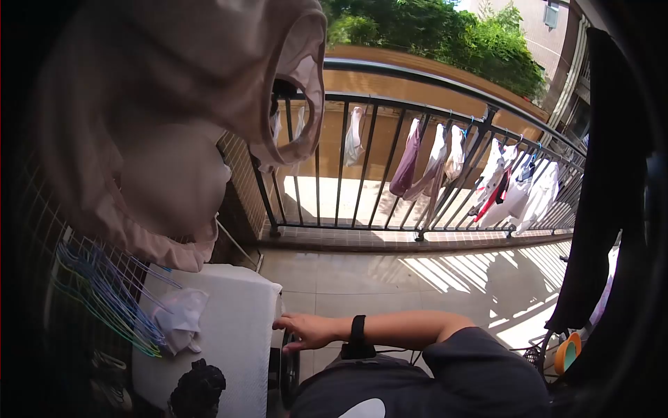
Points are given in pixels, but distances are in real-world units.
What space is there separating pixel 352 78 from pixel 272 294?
166.28 inches

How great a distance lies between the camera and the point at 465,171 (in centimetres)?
106.7

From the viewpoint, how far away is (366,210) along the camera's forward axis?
1843 mm

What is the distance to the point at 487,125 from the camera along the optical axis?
0.81 meters

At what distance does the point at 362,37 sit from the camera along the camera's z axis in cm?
298.2

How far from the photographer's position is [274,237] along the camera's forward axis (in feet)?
5.32

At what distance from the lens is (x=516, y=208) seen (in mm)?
1028

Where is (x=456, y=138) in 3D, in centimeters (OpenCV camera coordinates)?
(65.9, -37.4, 99.2)

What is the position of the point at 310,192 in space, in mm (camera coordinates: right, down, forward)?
(-320, -182, 2679)

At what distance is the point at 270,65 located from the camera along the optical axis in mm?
135

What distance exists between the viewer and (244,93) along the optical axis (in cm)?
13.5

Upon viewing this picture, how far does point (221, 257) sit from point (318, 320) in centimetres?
129.2

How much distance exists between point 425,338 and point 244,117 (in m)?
0.42

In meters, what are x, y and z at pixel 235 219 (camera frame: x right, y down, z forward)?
(-0.723, 0.090, 1.414)

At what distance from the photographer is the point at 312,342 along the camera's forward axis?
0.35 metres
